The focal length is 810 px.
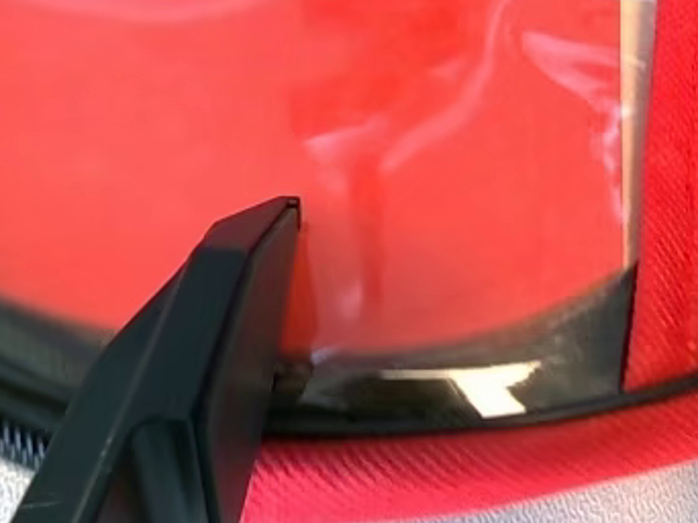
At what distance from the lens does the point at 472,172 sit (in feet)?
0.417

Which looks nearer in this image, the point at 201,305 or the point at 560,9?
the point at 201,305

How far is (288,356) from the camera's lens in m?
0.119

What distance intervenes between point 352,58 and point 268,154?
23mm

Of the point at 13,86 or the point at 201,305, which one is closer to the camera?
the point at 201,305

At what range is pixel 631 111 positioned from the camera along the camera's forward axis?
12.9 centimetres

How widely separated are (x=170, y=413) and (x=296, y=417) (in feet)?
0.120

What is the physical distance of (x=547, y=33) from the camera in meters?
0.135

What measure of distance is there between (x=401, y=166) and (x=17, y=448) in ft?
0.219

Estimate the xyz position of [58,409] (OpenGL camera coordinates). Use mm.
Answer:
(-39, -20, -116)

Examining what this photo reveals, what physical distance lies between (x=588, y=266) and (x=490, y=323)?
1.8 centimetres

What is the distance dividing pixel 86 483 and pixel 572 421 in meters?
0.067

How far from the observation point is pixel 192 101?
0.450 ft

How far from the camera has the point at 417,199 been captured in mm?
126

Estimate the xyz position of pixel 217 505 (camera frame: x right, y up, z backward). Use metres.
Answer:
(-0.013, -0.025, -0.088)

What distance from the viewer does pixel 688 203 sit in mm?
122

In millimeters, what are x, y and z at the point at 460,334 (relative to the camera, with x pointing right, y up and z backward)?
(16, -11, -118)

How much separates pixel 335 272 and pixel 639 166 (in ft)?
0.169

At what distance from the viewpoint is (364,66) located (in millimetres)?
137

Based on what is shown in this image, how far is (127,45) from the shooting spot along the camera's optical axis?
0.465ft

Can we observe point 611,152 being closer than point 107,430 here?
No
